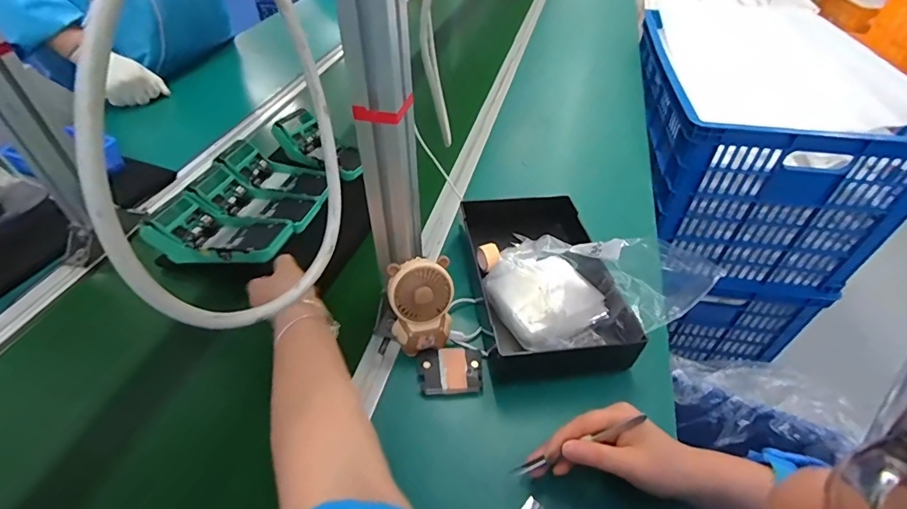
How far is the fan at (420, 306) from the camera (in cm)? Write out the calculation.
Edges: (416, 257), (416, 354)
Physical size: about 10.6 cm
Apparent size = 354 - 257 = 97 px
Focal length: about 450 px
Distance from the camera = focal length * physical size / apparent size = 450 * 10.6 / 97 = 49.2 cm
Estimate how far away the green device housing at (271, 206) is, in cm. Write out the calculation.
Edges: (193, 182), (308, 225)
Physical size: about 18.2 cm
Apparent size = sqrt((308 - 193)^2 + (225 - 182)^2) = 123 px
Distance from the camera = focal length * physical size / apparent size = 450 * 18.2 / 123 = 66.6 cm
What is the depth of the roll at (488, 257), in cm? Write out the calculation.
Edges: (488, 242), (487, 272)
Physical size: about 3.9 cm
Apparent size = sqrt((488 - 487)^2 + (272 - 242)^2) = 30 px
Distance from the camera = focal length * physical size / apparent size = 450 * 3.9 / 30 = 58.5 cm
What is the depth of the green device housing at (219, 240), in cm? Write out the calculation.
Edges: (148, 219), (272, 257)
Physical size: about 17.4 cm
Apparent size = sqrt((272 - 148)^2 + (257 - 219)^2) = 130 px
Distance from the camera = focal length * physical size / apparent size = 450 * 17.4 / 130 = 60.2 cm
